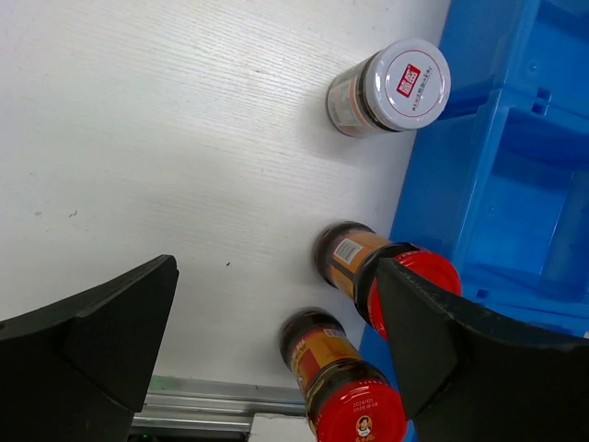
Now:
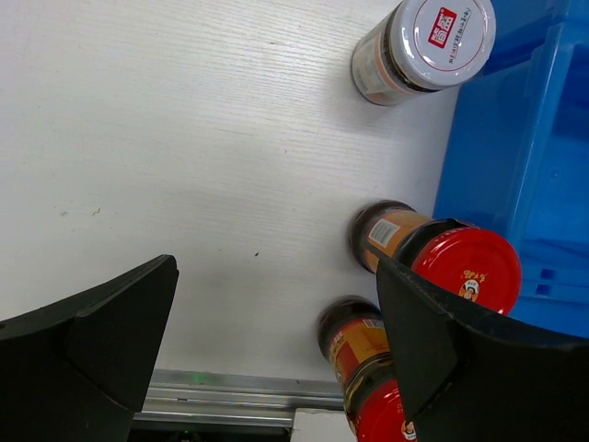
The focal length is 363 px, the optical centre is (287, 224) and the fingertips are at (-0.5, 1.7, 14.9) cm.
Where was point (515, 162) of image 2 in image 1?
[461, 198]
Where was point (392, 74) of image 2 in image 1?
[364, 113]
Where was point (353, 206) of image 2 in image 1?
[320, 225]
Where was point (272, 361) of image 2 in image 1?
[235, 367]
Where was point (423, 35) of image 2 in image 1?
[392, 85]
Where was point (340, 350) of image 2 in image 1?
[303, 356]
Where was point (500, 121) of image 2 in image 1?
[449, 162]
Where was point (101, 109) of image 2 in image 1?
[88, 115]
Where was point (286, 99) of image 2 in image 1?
[266, 123]
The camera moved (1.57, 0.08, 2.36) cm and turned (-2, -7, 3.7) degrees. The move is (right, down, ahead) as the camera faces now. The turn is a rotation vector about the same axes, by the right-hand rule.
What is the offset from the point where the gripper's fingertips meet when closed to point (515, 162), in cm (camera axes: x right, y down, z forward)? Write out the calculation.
Match in image 1: (461, 198)
Lens distortion: small
With the camera's turn undone = (461, 198) rotated by (2, 7, -3.7) degrees = (517, 169)
Parallax in y = 169 − 162 = 7 px, too small to triangulate
Estimated depth ≈ 22.3 cm
Right of the camera ≈ 14.2 cm
Down from the camera ≈ -3.9 cm
Offset = (right, down, depth) − fingertips = (14.2, -3.9, 22.3) − (-0.5, 1.7, 14.9) = (14.7, -5.6, 7.4) cm
Would the fingertips close on that exact spot? no
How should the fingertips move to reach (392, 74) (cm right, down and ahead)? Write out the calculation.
Match in image 1: (364, 113)
Lens distortion: small
With the camera's turn undone = (364, 113) rotated by (2, 7, -3.7) degrees = (405, 89)
Parallax in y = 89 − 74 = 15 px
Pixels from centre = 89 − 224 = -135 px
Depth = (focal length × move down − pixels from centre × move ahead) / parallax = (363 × 0.08 − (-135) × 2.36) / 15 = (29.04 − (-318.6)) / 15 = 347.64 / 15 = 23.2 cm
Right of the camera = (x − centre x) × depth / focal length = (392 − 287) × 23.2 / 363 = 6.7 cm
Down from the camera = (y − centre y) × depth / focal length = (74 − 224) × 23.2 / 363 = -9.6 cm
Offset = (right, down, depth) − fingertips = (6.7, -9.6, 23.2) − (-0.5, 1.7, 14.9) = (7.2, -11.3, 8.3) cm
Would the fingertips close on that exact spot? no
